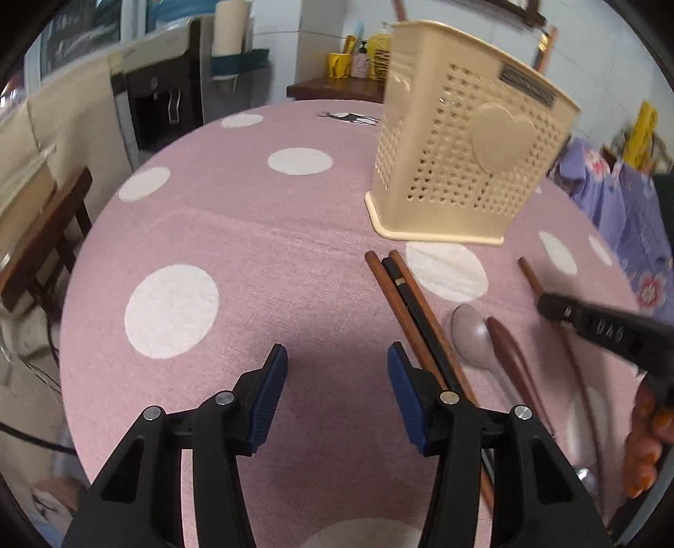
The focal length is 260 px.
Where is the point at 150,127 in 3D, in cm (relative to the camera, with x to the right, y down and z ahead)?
(-60.8, -50.4, 55.9)

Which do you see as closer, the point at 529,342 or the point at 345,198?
the point at 529,342

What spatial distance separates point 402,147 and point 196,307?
0.513 feet

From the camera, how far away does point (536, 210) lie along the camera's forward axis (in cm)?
27.3

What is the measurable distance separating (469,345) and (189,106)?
0.745m

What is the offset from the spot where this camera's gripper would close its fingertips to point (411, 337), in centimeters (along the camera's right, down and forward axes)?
(4.1, -0.4, 0.8)

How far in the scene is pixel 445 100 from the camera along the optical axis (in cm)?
10.4

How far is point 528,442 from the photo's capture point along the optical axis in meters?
0.048

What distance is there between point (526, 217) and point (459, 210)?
0.169 metres

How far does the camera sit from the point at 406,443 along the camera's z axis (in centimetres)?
10.6

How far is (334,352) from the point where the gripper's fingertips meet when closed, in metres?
0.003

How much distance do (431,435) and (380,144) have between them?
0.188 metres

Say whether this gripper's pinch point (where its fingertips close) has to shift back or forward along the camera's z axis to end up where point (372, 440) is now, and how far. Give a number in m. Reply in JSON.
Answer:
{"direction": "back", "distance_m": 0.024}

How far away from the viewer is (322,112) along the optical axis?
38.3cm

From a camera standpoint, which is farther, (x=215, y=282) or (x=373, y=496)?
(x=215, y=282)

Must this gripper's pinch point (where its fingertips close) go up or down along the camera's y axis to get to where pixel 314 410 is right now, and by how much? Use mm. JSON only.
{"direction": "down", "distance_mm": 26}

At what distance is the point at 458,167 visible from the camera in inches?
5.67

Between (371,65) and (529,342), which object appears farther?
(371,65)

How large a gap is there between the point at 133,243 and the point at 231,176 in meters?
0.115

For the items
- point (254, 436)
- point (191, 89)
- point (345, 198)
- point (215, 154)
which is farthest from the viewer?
point (191, 89)

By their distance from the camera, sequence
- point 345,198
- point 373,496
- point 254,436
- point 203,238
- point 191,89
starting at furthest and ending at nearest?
point 191,89 → point 345,198 → point 203,238 → point 373,496 → point 254,436

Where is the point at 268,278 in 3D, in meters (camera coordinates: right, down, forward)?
(-0.043, -0.003, 0.157)

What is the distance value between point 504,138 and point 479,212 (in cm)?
6.7

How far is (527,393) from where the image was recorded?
0.113 m

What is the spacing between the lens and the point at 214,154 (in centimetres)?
25.9

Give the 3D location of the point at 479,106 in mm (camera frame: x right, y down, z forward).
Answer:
(80, -100, 104)

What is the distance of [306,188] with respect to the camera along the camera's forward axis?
0.727 ft
